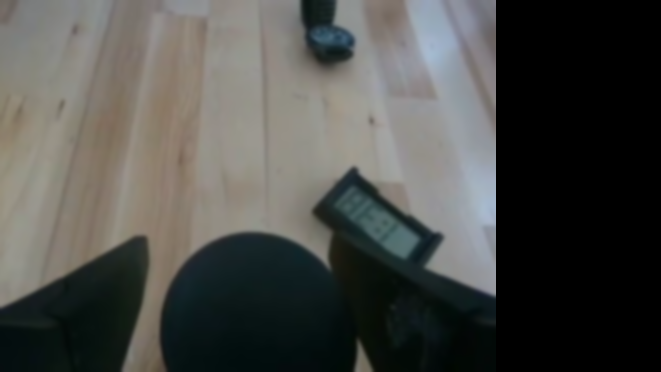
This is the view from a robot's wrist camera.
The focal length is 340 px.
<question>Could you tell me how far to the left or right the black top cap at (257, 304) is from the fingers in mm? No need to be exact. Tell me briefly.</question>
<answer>About 1 millimetre right, I think.</answer>
